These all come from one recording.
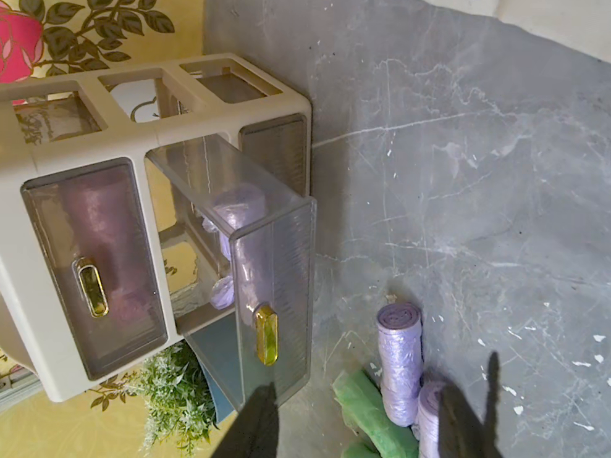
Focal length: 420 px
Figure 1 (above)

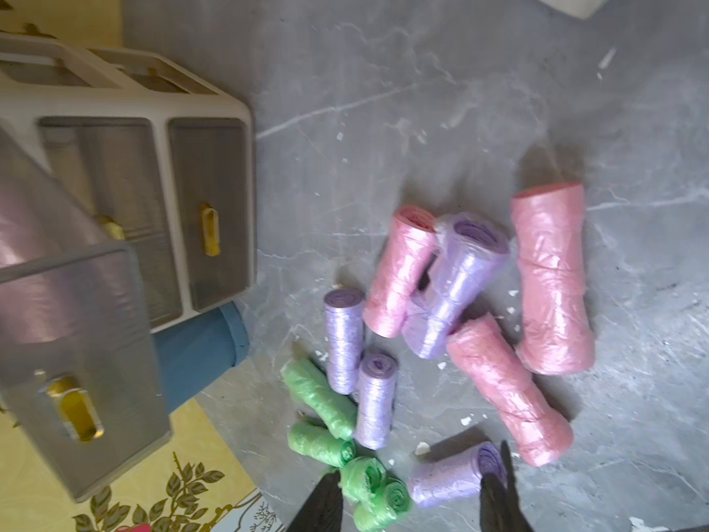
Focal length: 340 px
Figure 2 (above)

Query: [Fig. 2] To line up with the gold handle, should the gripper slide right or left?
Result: left
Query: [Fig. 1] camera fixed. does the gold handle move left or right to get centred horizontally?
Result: right
